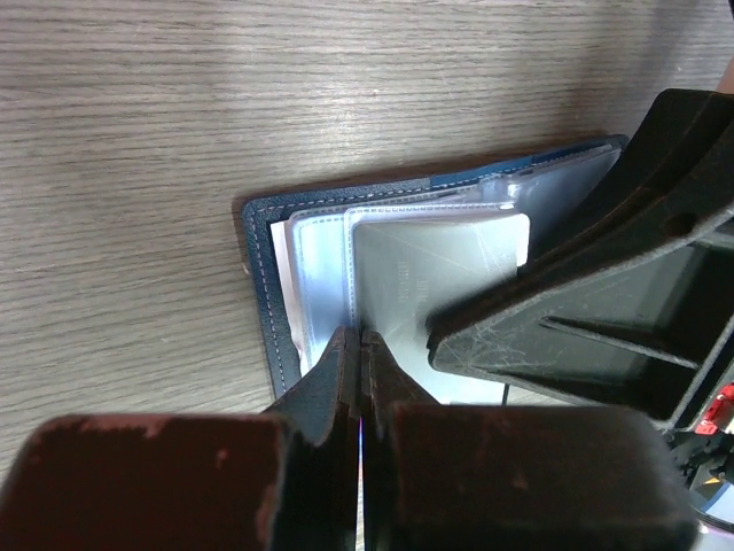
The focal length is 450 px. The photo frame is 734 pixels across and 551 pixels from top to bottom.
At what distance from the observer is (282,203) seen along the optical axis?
0.134 m

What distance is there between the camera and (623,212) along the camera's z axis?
14.1 centimetres

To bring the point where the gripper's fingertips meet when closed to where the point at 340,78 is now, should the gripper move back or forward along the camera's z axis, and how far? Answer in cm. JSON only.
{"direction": "back", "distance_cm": 2.1}

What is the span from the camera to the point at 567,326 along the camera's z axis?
0.452 feet

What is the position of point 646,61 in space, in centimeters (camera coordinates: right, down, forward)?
(10.9, -8.5, 17.4)

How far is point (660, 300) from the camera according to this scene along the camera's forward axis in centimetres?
13.6

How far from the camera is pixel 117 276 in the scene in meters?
0.124

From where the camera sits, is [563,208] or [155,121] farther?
[563,208]

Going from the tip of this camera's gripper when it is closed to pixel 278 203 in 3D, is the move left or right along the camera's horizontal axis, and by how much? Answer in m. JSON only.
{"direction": "left", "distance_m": 0.023}

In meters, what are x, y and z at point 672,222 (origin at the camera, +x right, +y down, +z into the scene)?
(0.085, -0.016, 0.124)

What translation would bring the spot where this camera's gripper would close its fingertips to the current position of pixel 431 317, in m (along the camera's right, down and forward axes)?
(0.025, -0.005, 0.001)

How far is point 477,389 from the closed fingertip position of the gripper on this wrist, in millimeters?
51

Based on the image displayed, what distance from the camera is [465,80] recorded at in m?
0.145

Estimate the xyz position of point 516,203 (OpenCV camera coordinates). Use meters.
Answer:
(0.053, -0.026, 0.160)

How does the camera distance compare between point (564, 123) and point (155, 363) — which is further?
point (564, 123)

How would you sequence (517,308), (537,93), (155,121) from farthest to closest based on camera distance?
(537,93)
(517,308)
(155,121)

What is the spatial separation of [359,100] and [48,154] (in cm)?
8.2

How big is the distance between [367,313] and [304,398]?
68 mm

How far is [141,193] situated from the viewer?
119 millimetres

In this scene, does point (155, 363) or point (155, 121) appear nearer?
point (155, 121)

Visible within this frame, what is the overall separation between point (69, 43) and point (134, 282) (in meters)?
0.061

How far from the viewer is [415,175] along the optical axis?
15.1 cm

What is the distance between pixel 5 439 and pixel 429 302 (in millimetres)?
133

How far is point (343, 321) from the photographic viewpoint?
151mm

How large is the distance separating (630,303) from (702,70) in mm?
126

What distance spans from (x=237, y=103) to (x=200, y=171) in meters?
0.021

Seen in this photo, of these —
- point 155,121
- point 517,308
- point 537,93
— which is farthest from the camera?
point 537,93
